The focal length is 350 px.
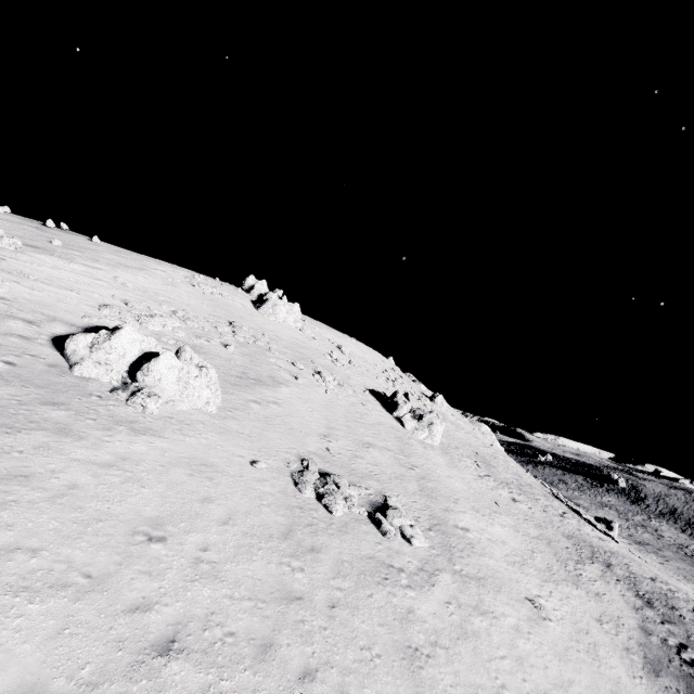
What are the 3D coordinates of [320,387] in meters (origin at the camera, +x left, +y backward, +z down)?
(2.34, -30.53, 3.58)

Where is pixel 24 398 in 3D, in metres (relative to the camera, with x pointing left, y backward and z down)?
(11.51, -12.38, 1.84)

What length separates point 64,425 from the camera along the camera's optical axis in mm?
12062

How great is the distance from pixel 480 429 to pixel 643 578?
156 ft

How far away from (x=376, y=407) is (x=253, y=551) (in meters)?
24.3

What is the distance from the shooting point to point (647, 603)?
21.0 meters

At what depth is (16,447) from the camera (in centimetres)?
1034

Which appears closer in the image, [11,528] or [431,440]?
[11,528]

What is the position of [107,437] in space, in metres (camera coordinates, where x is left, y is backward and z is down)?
(8.61, -12.50, 3.26)

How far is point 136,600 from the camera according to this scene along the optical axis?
796cm

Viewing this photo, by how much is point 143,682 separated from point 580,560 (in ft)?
90.2

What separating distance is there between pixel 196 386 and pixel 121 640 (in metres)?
10.9

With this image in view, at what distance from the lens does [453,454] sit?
34.4m

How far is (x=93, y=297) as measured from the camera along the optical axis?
24.0m

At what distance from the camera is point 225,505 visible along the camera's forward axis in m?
12.2

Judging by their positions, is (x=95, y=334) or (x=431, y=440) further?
(x=431, y=440)

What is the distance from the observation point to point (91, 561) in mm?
8289

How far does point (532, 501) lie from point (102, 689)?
114 feet

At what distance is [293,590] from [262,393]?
14.2 m

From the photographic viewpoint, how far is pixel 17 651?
623cm

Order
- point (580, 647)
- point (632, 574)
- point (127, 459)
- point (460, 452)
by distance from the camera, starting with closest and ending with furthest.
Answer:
point (127, 459), point (580, 647), point (632, 574), point (460, 452)

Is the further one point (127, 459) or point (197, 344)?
point (197, 344)

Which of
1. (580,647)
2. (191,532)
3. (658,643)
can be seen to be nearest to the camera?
(191,532)
